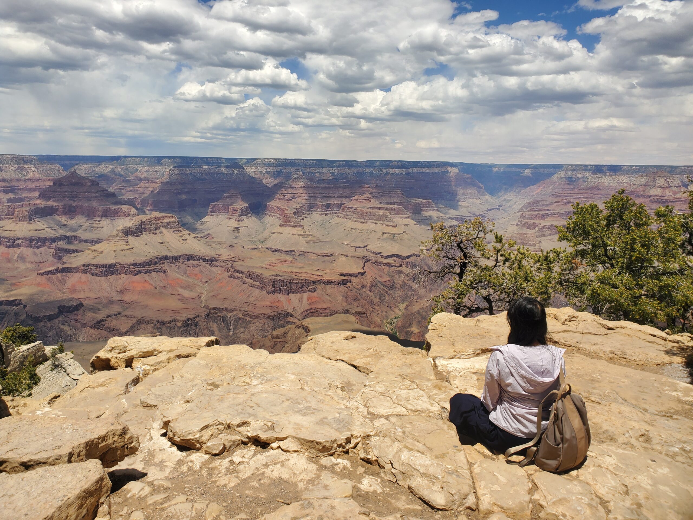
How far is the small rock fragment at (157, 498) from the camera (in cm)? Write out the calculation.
Opposite edges: (146, 501), (168, 494)
Actual span ~ 30.0 cm
Apparent span = sqrt((168 - 146)**2 + (501 - 494)**2) = 23 px
Focal length ~ 390 px
Depth = focal length * actual span / apparent span = 390 * 30.0 / 23 = 508.7 cm
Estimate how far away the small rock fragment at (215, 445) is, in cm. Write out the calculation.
Opposite edges: (202, 447), (225, 447)
Actual span ~ 35.9 cm
Apparent span = 225 - 202 = 23 px
Depth = focal length * actual span / apparent span = 390 * 35.9 / 23 = 608.7 cm
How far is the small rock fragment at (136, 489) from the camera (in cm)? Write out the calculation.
Opposite edges: (122, 488), (151, 489)
Actual span ~ 39.4 cm
Apparent span = sqrt((151 - 122)**2 + (489 - 488)**2) = 29 px
Depth = focal length * actual span / apparent span = 390 * 39.4 / 29 = 529.9 cm
